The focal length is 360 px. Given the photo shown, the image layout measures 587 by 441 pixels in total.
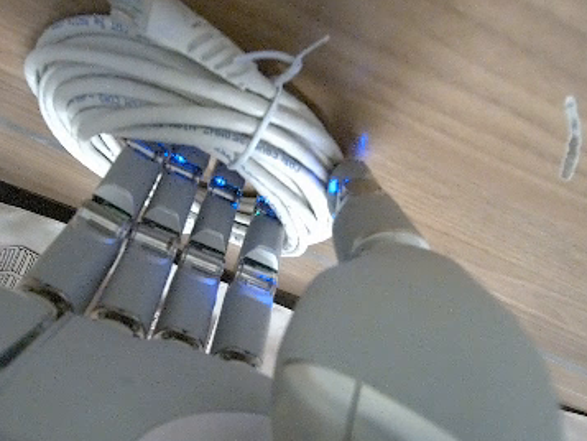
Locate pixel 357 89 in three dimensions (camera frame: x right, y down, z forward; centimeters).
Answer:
(1.9, -3.7, 12.0)

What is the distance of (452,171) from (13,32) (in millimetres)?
181

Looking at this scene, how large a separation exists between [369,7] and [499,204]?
9.6 centimetres

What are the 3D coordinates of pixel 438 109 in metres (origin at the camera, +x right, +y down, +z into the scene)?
(0.042, -0.030, 0.118)

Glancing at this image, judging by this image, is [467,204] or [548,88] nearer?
[548,88]

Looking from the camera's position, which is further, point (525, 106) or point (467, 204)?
point (467, 204)

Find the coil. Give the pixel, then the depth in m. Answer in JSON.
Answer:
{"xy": [168, 86], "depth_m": 0.109}

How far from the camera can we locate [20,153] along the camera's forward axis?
11.76 inches

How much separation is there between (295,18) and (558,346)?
1.084 ft

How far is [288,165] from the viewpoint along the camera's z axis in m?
0.118

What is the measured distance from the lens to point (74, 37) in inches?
4.43

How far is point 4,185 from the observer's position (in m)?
0.430

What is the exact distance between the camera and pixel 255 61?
11.0 centimetres

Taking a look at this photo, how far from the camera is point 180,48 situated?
10.1cm

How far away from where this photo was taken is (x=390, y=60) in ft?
0.351

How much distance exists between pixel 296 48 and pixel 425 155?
0.060 meters

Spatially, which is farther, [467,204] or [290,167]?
[467,204]

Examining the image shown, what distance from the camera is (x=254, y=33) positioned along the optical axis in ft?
0.355
